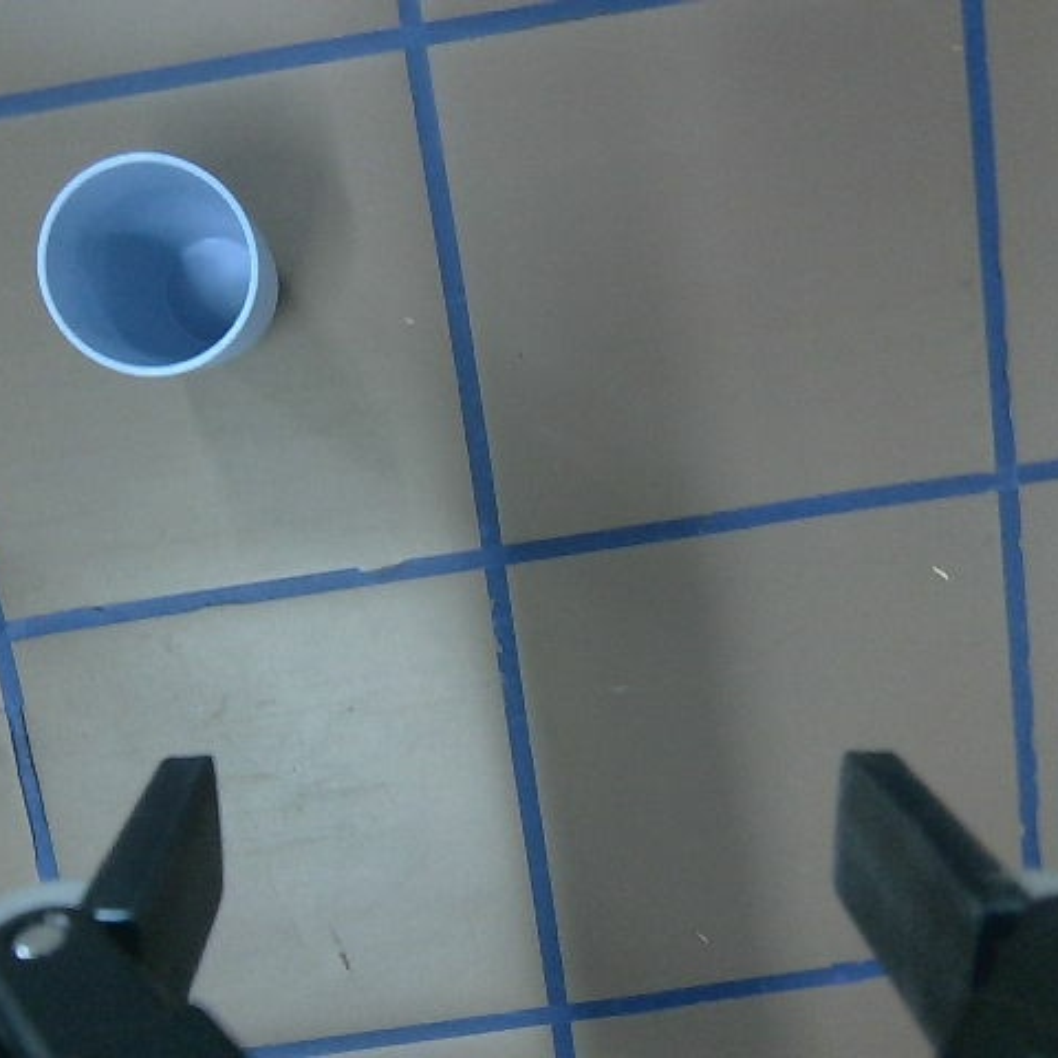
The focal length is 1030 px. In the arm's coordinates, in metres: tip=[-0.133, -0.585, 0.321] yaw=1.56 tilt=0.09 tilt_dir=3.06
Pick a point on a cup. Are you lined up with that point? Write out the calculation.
Cup: pixel (157, 276)
Going straight down, the gripper lands at: (489, 530)
Error right in the picture ~ -0.145 m
Error up in the picture ~ 0.117 m
Picture right, in the arm's axes = (cos(yaw), sin(yaw)) = (cos(1.56), sin(1.56)) = (0.011, 1.000)
Picture up, in the arm's axes = (-sin(yaw), cos(yaw)) = (-1.000, 0.011)
Move = error right * picture right + error up * picture up = -0.145 * (0.011, 1.000) + 0.117 * (-1.000, 0.011) = (-0.119, -0.144) m
Goal = tip + move = (-0.133, -0.585) + (-0.119, -0.144) = (-0.252, -0.729) m
Length of the move = sqrt((-0.119)**2 + (-0.144)**2) = 0.187 m
Lined up (within 0.02 m)? 0.187 >= 0.02, so no
